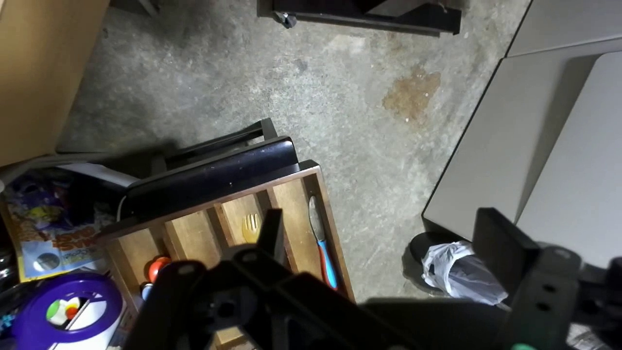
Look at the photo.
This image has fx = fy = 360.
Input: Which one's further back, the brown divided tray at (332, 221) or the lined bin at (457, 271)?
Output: The lined bin, by depth.
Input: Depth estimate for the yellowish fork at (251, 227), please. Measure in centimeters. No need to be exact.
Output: 50 cm from the camera.
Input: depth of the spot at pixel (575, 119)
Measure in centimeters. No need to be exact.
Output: Close to 101 cm.
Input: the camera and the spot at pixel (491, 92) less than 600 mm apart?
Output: No.
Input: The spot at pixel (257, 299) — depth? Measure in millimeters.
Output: Maybe 106 mm.
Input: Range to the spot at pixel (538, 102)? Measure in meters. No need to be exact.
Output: Close to 1.16 m.
